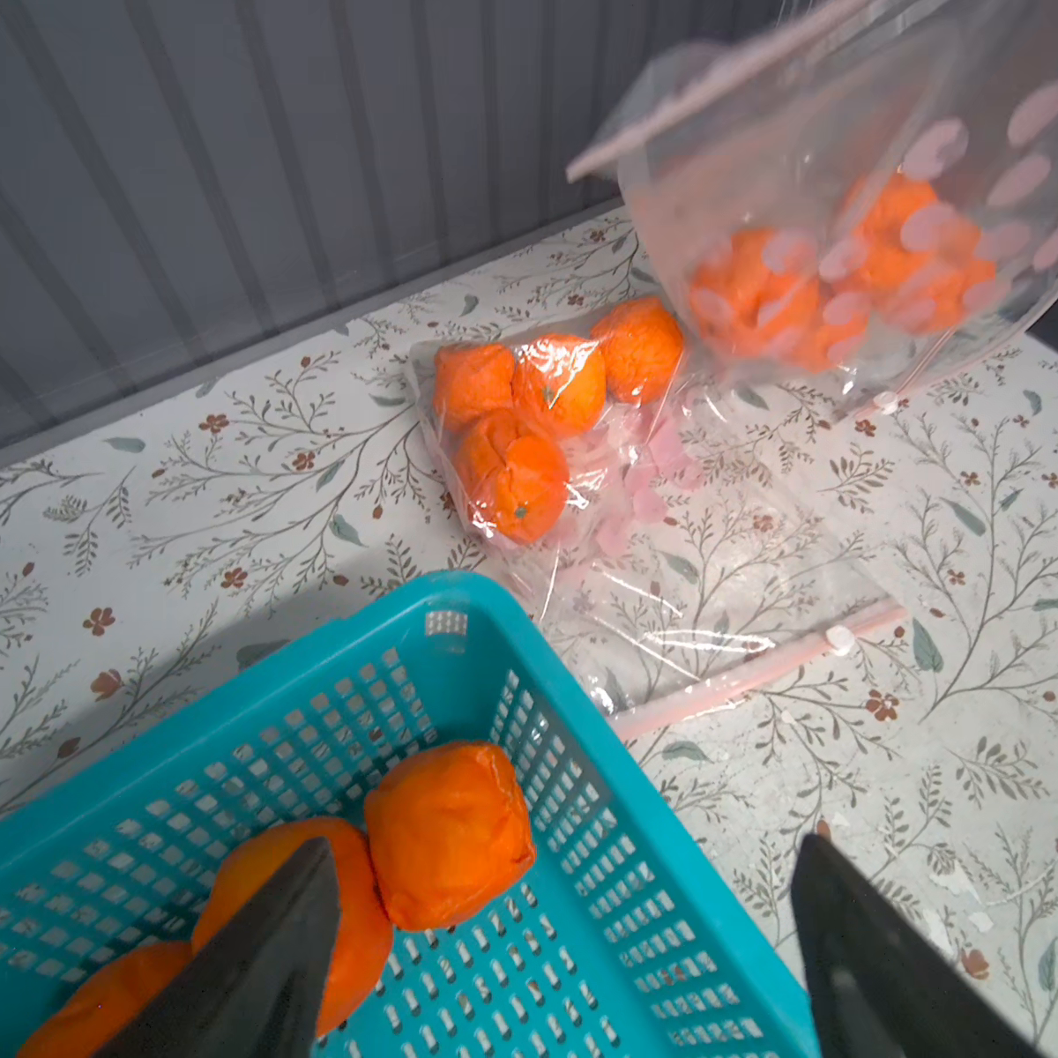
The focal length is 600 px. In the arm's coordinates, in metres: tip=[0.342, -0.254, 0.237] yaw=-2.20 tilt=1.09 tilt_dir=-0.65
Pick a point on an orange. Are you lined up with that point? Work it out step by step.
Orange: pixel (447, 809)
Spot straight below the gripper: (538, 941)
Offset right in the picture ~ -0.038 m
Offset up in the picture ~ 0.038 m
Picture right, in the arm's axes = (cos(yaw), sin(yaw)) = (cos(-2.20), sin(-2.20)) = (-0.589, -0.808)
Picture up, in the arm's axes = (-sin(yaw), cos(yaw)) = (0.808, -0.589)
Move = offset right * picture right + offset up * picture up = -0.038 * (-0.589, -0.808) + 0.038 * (0.808, -0.589) = (0.053, 0.008) m
Goal = tip + move = (0.342, -0.254) + (0.053, 0.008) = (0.395, -0.246) m
Length of the move = sqrt(0.053**2 + 0.008**2) = 0.054 m
Lined up (within 0.02 m)? 0.054 >= 0.02, so no
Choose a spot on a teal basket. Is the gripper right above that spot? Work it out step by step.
Teal basket: pixel (617, 957)
Spot straight below the gripper: (538, 941)
Offset right in the picture ~ 0.035 m
Offset up in the picture ~ -0.005 m
Picture right, in the arm's axes = (cos(yaw), sin(yaw)) = (cos(-2.20), sin(-2.20)) = (-0.589, -0.808)
Picture up, in the arm's axes = (-sin(yaw), cos(yaw)) = (0.808, -0.589)
Move = offset right * picture right + offset up * picture up = 0.035 * (-0.589, -0.808) + (-0.005) * (0.808, -0.589) = (-0.025, -0.025) m
Goal = tip + move = (0.342, -0.254) + (-0.025, -0.025) = (0.317, -0.279) m
Length of the move = sqrt((-0.025)**2 + (-0.025)**2) = 0.035 m
Lined up (within 0.02 m)? 0.035 >= 0.02, so no
